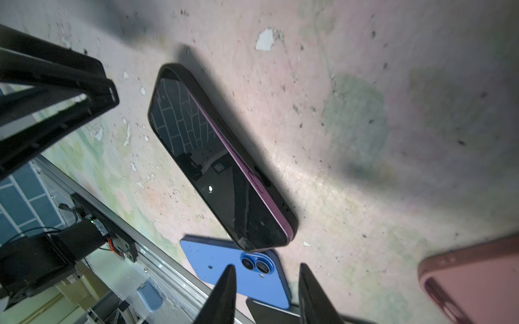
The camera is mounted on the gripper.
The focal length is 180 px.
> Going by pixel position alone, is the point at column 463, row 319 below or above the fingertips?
Below
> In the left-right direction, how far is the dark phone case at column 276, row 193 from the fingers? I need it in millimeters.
Right: 11 millimeters
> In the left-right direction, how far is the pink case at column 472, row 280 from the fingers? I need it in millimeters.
Right: 118 millimeters
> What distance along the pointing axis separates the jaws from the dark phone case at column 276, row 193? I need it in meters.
~0.054 meters
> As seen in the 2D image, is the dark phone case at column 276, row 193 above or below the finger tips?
Above
